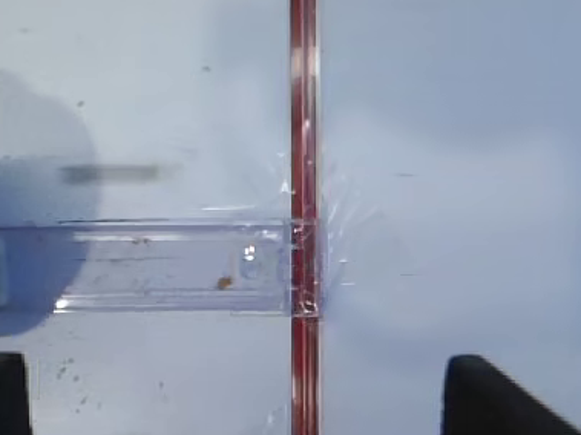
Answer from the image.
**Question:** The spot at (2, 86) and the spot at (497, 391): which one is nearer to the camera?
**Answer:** the spot at (497, 391)

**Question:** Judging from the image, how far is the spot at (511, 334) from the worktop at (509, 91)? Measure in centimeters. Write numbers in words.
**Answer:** ten centimetres

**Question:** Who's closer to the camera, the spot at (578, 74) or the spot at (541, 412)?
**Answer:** the spot at (541, 412)

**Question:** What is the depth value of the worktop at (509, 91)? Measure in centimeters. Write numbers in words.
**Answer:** thirty centimetres

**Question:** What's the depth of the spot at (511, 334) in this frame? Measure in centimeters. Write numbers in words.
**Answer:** thirty centimetres

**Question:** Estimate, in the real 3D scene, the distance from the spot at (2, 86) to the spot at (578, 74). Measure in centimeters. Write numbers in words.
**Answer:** twenty-two centimetres

